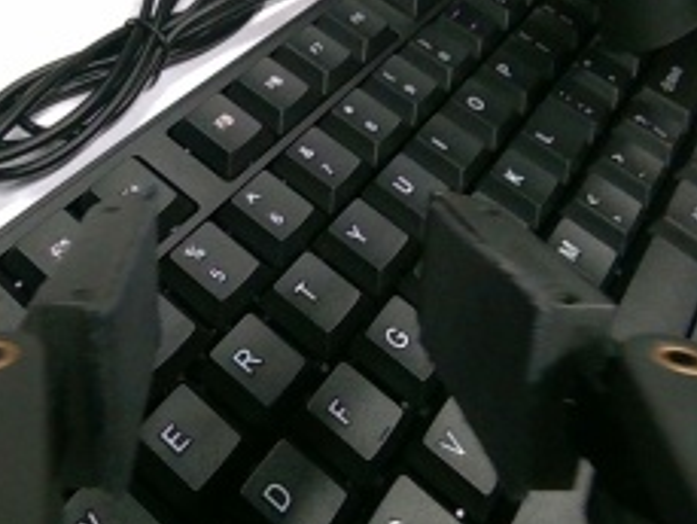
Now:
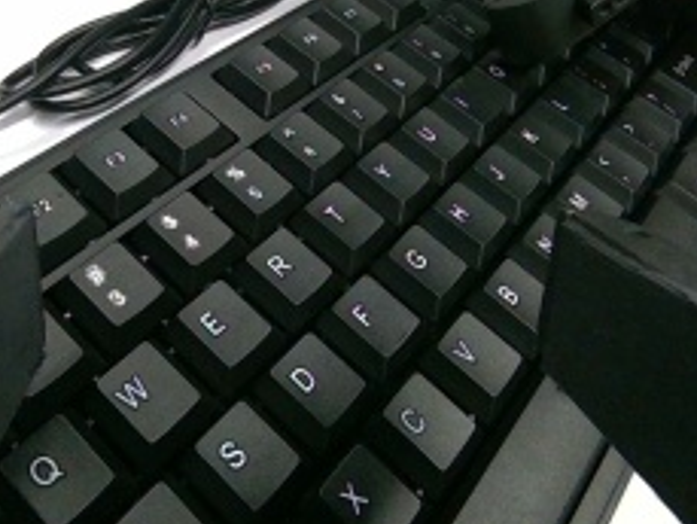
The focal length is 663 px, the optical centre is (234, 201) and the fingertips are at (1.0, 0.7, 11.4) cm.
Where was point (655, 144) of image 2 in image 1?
[647, 175]
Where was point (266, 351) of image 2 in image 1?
[235, 467]
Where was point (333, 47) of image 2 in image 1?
[298, 90]
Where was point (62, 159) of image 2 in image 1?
[4, 249]
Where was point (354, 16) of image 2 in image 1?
[320, 51]
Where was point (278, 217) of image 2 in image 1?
[244, 301]
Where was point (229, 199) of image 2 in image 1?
[189, 285]
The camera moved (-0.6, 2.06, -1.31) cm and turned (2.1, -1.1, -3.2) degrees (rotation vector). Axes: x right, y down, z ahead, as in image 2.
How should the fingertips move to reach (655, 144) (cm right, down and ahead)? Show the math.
Same point in image 1: (647, 175)
Lens distortion: small
With the camera's turn undone = (647, 175) rotated by (-2.1, 1.1, 3.2) degrees = (665, 223)
Disparity in y = 223 - 144 = 79 px
Pixels from centre = 223 - 201 = 22 px
Depth = (focal length * move down - pixels from centre * move ahead) / disparity = (663 * 2.06 - 22 * (-1.31)) / 79 = (1365.78 - (-28.82)) / 79 = 1394.6 / 79 = 17.7 cm
Right of the camera ~ 11.4 cm
Down from the camera ~ -1.5 cm
From the fingertips = (right, down, depth) - fingertips = (11.4, -1.5, 17.7) - (1.0, 0.7, 11.4) = (10.4, -2.2, 6.3) cm
Is that point where the fingertips would close? no
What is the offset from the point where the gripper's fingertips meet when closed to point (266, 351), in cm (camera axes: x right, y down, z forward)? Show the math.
Same point in image 1: (235, 467)
Lens distortion: small
With the camera's turn undone = (235, 467) rotated by (-2.1, 1.1, 3.2) degrees = (232, 496)
Disparity in y = 496 - 351 = 145 px
Pixels from centre = 496 - 201 = 295 px
Depth = (focal length * move down - pixels from centre * move ahead) / disparity = (663 * 2.06 - 295 * (-1.31)) / 145 = (1365.78 - (-386.45)) / 145 = 1752.23 / 145 = 12.1 cm
Right of the camera = (x - centre x) * depth / focal length = (266 - 234) * 12.1 / 663 = 0.6 cm
Down from the camera = (y - centre y) * depth / focal length = (351 - 201) * 12.1 / 663 = 2.7 cm
From the fingertips = (right, down, depth) - fingertips = (0.6, 2.7, 12.1) - (1.0, 0.7, 11.4) = (-0.4, 2.0, 0.7) cm
Is that point where the fingertips would close? no
